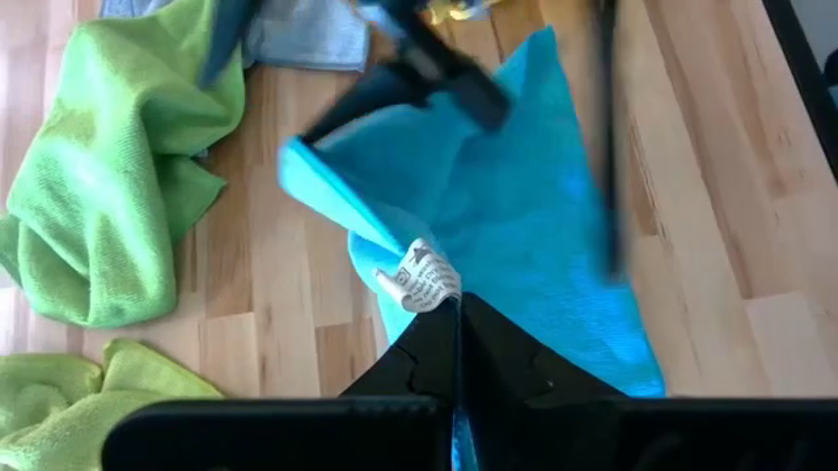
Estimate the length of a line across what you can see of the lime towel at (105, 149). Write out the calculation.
Physical size ≈ 13.5 cm
Endpoints: (44, 126), (217, 193)
Size in pixels = √((217 − 44)² + (193 − 126)²) = 186 px
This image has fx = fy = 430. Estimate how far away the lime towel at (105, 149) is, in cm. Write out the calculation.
Distance = focal length × physical size ÷ size in pixels = 430 × 13.5 ÷ 186 = 31.2 cm
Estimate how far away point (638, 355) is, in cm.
29.5
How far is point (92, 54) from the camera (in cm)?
31.0
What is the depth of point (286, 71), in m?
0.367
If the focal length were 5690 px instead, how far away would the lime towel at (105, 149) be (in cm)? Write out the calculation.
Distance = focal length × physical size ÷ size in pixels = 5690 × 13.5 ÷ 186 = 413.0 cm
